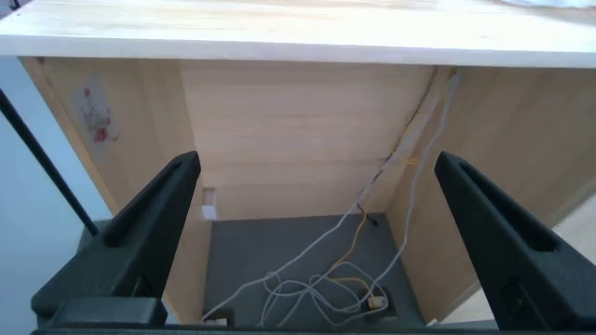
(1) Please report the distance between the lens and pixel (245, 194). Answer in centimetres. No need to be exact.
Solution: Depth: 111 centimetres.
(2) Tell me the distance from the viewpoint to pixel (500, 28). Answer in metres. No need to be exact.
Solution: About 0.31 metres from the camera.
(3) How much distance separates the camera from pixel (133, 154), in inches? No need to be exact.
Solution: Looks like 18 inches.
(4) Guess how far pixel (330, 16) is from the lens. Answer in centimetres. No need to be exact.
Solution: That's 29 centimetres.
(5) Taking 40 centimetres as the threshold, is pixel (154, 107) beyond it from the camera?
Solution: yes
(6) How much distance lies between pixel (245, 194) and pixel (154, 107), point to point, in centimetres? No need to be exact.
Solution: Close to 59 centimetres.
